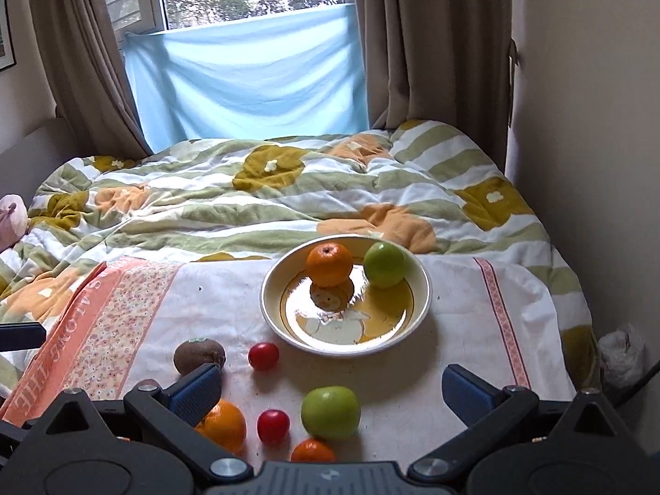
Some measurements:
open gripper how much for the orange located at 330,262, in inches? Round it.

roughly 2 in

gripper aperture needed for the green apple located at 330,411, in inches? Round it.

roughly 2 in

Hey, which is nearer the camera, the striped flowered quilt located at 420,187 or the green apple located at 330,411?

the green apple

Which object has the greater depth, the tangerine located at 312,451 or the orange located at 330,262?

the orange

